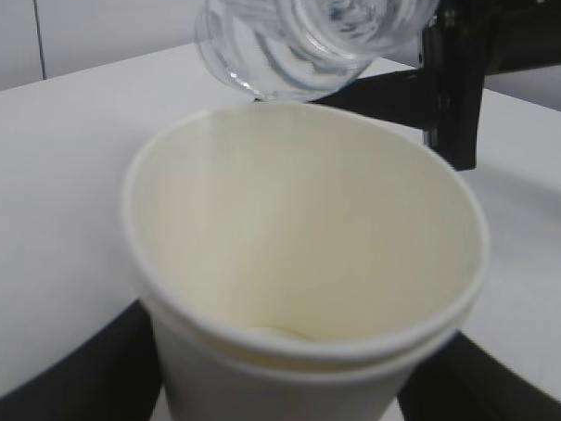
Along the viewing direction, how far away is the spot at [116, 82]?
About 0.410 meters.
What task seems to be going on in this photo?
Pouring from one container into another
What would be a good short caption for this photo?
Clear container tilted above a cream-colored cup
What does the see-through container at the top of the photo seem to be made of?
Clear glass or plastic
